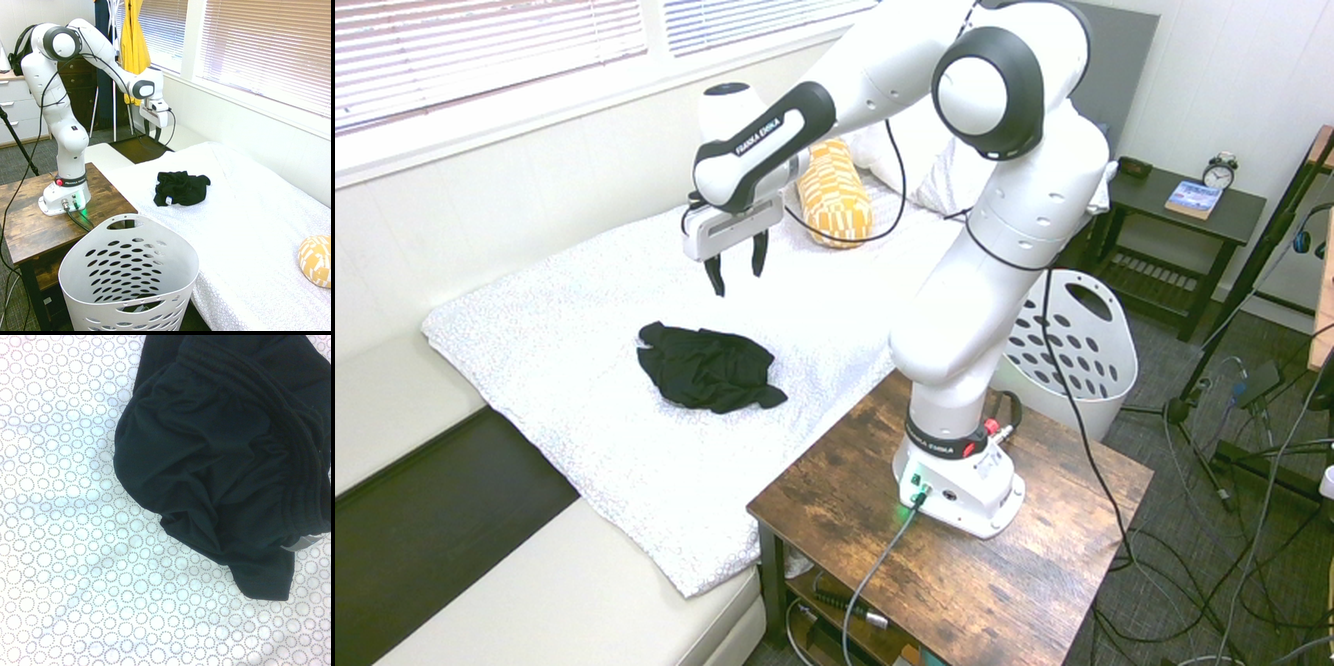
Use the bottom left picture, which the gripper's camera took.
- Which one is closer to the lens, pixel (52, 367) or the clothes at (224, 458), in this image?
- That would be the clothes at (224, 458).
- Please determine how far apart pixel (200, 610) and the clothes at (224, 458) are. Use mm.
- About 185 millimetres, straight-line.
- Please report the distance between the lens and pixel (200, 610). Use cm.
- About 49.7 centimetres.
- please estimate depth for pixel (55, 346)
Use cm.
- It's 52.1 centimetres away.
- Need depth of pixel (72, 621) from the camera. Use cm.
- Approximately 48.7 centimetres.
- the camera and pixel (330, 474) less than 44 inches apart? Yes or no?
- Yes
